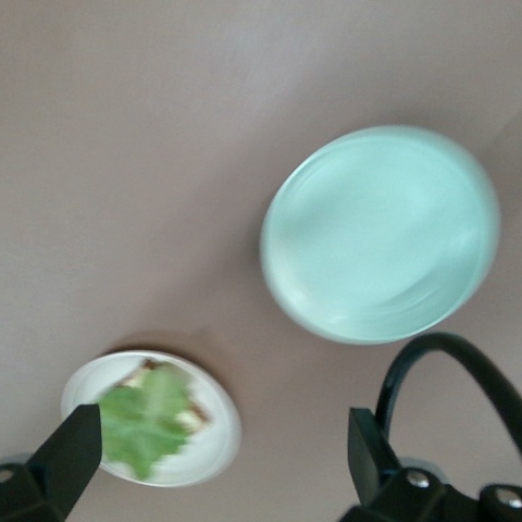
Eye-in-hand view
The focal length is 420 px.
(1) Before grasping the leaf near column 143, row 432, what lateral and vertical alignment move is needed?
Solution: Left: 0.120 m / down: 0.178 m
(2) For alignment with the mint-green plate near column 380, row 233, would you move the gripper left or right?
Solution: Right
(3) Measured only along the gripper's pointing direction, how far away from the fingertips is the leaf near column 143, row 432?
Solution: 0.314 m
(4) How far ahead of the fingertips is the mint-green plate, measured along the gripper's pointing direction?
Solution: 0.234 m
